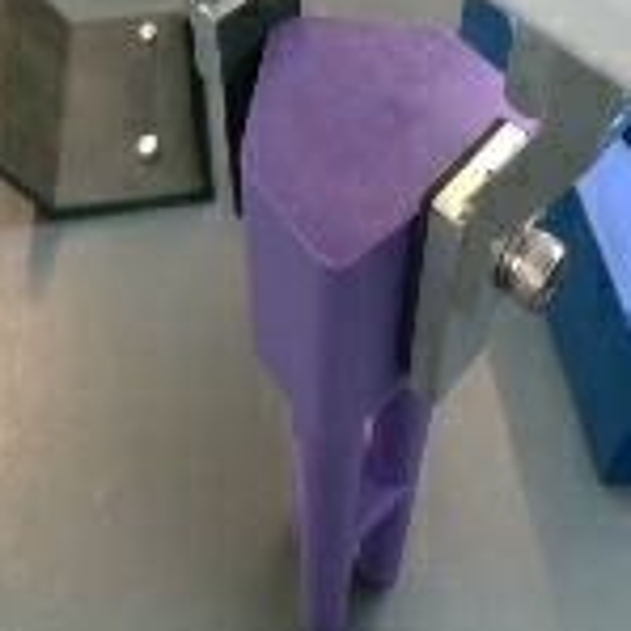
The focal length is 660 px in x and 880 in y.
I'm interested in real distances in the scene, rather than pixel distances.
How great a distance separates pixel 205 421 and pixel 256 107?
151 mm

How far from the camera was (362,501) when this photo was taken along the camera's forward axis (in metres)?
0.198

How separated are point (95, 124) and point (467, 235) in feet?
0.929

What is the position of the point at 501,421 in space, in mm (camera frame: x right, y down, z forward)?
(77, 33, 273)

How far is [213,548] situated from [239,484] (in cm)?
2.2

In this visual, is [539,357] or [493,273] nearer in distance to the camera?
[493,273]

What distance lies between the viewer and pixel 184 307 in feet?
0.985

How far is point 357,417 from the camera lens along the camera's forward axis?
14.6 centimetres

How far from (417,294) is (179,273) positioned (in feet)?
0.652

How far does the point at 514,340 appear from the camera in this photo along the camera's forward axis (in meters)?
0.294

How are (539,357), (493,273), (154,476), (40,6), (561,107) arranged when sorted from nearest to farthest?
(561,107) < (493,273) < (154,476) < (539,357) < (40,6)

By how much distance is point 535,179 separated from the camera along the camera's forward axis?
0.361 ft

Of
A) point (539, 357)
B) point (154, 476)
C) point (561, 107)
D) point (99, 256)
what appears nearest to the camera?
point (561, 107)

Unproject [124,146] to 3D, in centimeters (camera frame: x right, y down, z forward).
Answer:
(-9.8, -6.5, 34.4)

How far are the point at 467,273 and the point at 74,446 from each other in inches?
7.69

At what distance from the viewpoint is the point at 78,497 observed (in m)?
0.252

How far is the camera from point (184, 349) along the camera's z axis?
28.8cm

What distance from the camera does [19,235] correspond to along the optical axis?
32.0 cm

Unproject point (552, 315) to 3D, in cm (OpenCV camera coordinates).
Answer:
(10.6, 0.0, 29.5)

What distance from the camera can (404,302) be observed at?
133 millimetres

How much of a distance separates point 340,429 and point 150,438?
5.54 inches

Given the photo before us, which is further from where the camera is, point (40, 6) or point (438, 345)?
point (40, 6)

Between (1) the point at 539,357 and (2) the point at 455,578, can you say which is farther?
(1) the point at 539,357
